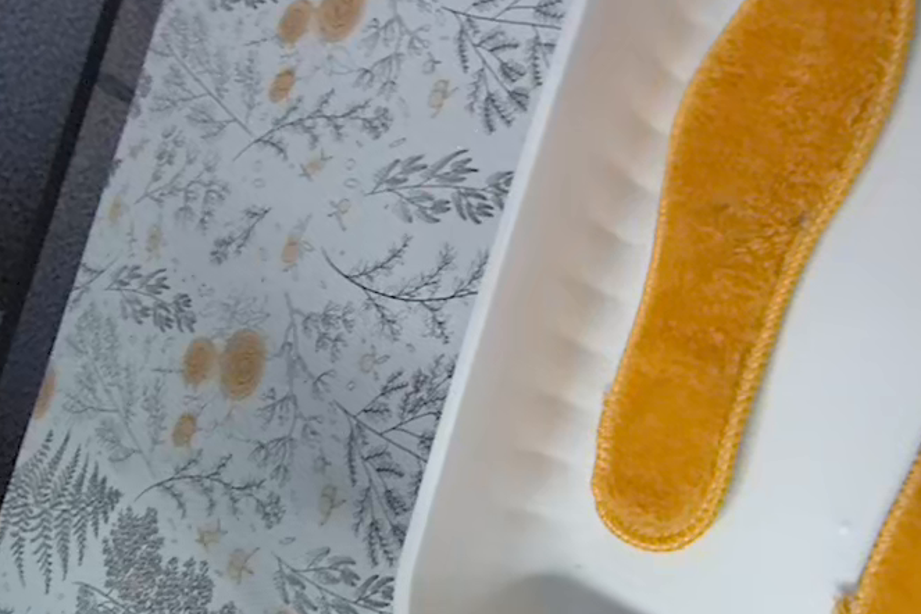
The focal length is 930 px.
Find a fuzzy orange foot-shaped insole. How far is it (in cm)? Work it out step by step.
Pixel: (793, 86)
Opposite edges: (664, 185), (812, 248)
Apparent size = √((812 − 664)² + (248 − 185)²) = 161 px
Actual size ≈ 6.1 cm
Depth = focal length × actual size ÷ apparent size = 930 × 6.1 ÷ 161 = 35.2 cm
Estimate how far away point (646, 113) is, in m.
0.375
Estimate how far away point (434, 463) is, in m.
0.341
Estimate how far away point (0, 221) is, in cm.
67.5
